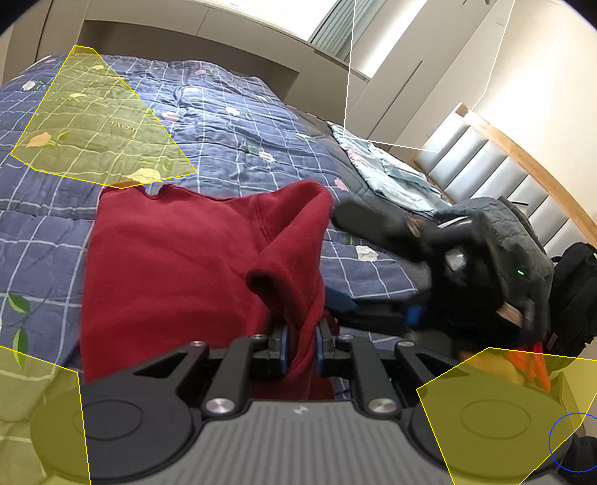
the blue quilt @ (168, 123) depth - 0.483 metres
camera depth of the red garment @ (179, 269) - 0.205 metres
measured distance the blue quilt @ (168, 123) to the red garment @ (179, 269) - 0.445 metres
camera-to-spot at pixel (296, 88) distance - 1.555 metres
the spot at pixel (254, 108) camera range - 0.750 metres
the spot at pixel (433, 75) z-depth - 1.681 metres
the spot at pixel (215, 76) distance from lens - 0.804 metres
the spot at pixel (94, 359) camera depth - 0.143 metres
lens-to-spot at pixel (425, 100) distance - 1.860 metres
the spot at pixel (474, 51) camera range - 1.399 metres
